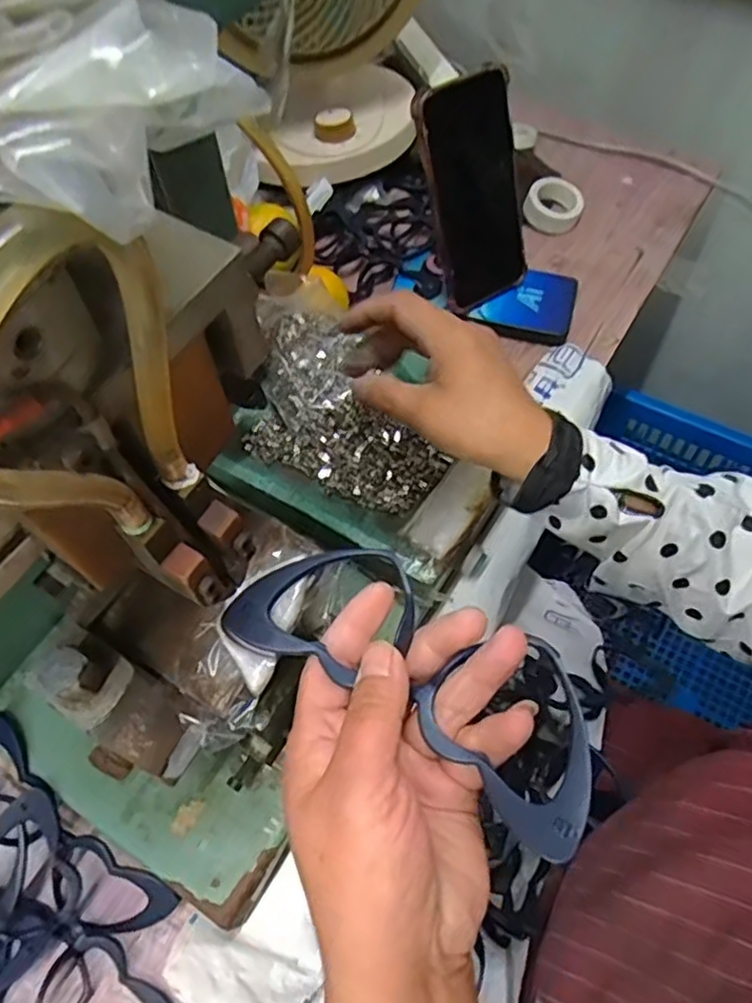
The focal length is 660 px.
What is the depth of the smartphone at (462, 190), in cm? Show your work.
Edge pixels: (457, 78), (496, 296)
Physical span across the view ≈ 17.6 cm
Apparent span = √((496 − 457)² + (296 − 78)²) = 221 px
Depth = focal length × physical span / apparent span = 660 × 17.6 / 221 = 52.6 cm
